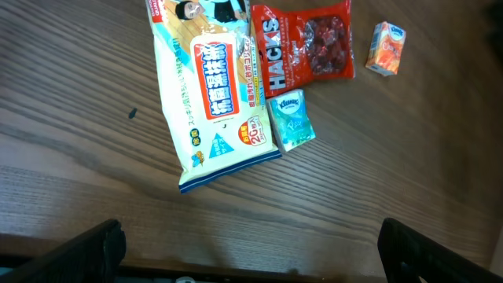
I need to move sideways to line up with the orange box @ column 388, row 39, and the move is 8.7 inches right.
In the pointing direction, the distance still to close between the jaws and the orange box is 14.6 inches.
